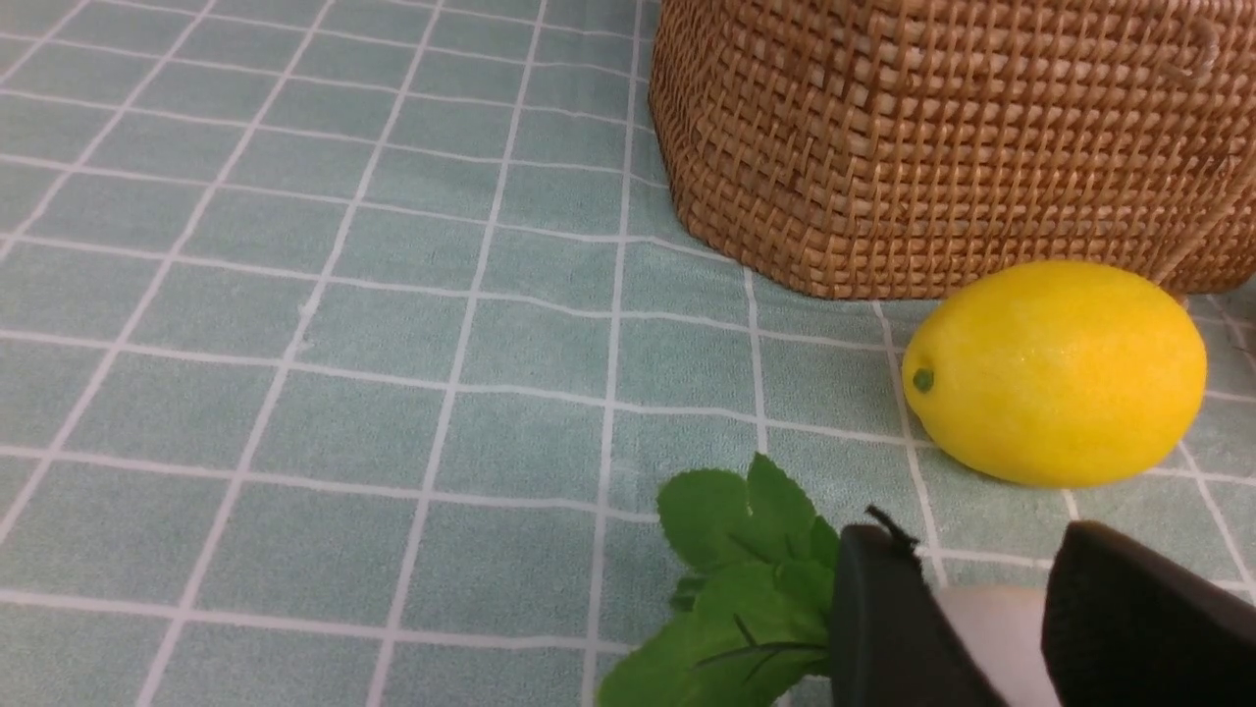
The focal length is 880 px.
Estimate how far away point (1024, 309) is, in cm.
23.6
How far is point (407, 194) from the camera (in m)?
0.33
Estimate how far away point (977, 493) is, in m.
0.27
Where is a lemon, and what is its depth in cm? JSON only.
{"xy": [1055, 373], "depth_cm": 22.9}
